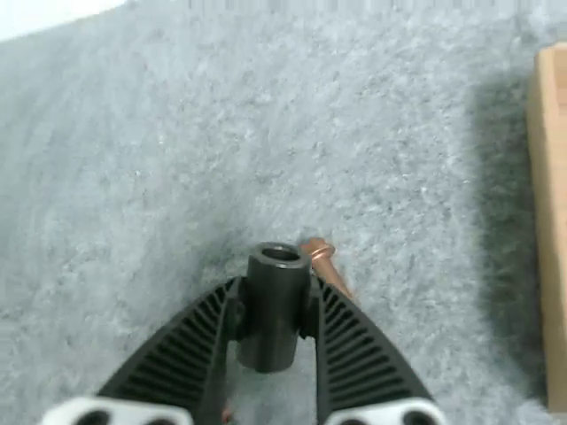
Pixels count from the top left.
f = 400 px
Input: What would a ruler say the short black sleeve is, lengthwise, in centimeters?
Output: 3.7
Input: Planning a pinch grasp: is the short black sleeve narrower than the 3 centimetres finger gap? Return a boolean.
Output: True
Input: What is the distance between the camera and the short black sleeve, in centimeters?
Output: 11.1
